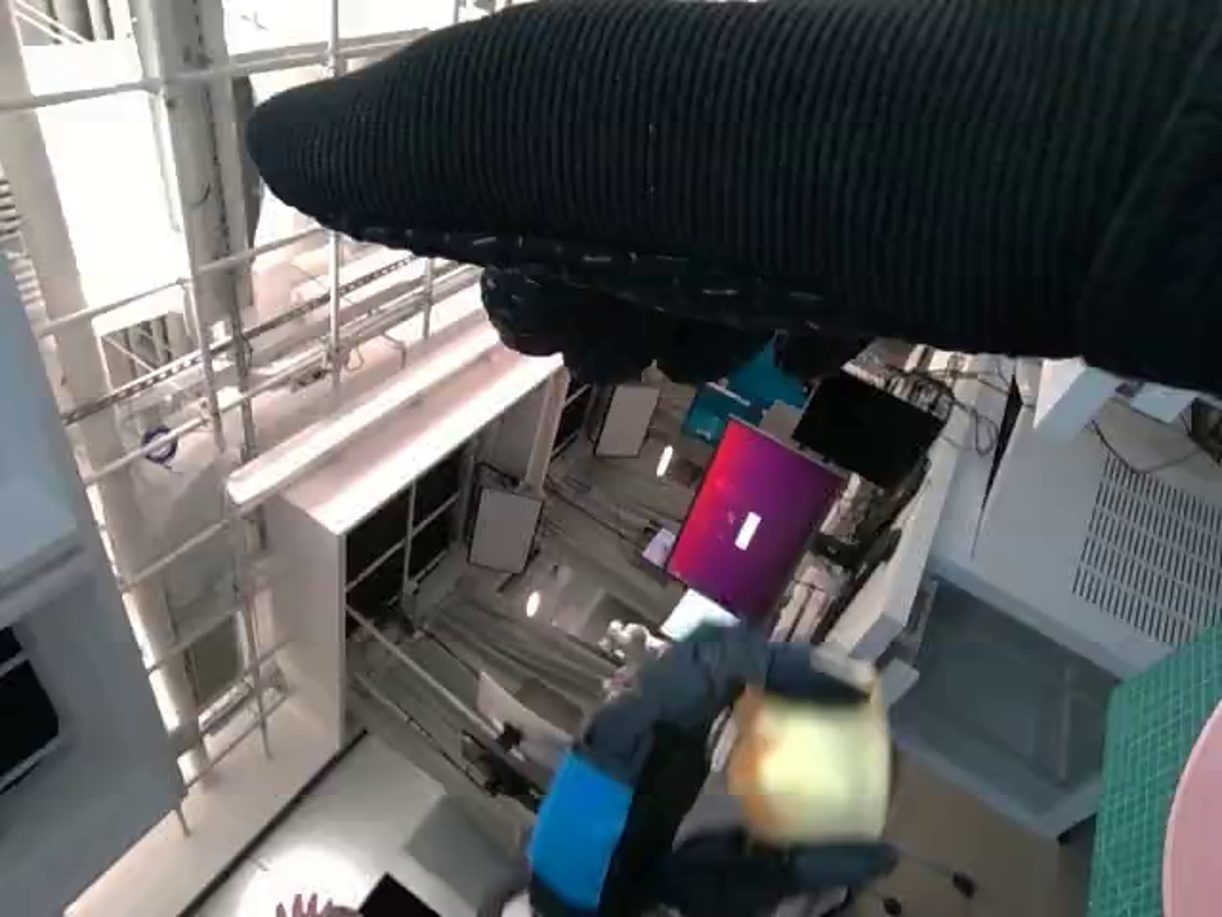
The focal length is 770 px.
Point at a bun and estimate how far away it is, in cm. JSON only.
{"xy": [812, 767], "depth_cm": 25.5}
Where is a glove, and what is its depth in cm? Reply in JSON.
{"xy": [802, 182], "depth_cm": 7.7}
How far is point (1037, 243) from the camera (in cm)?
7.1
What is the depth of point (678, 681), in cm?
25.9
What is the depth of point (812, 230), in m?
0.078
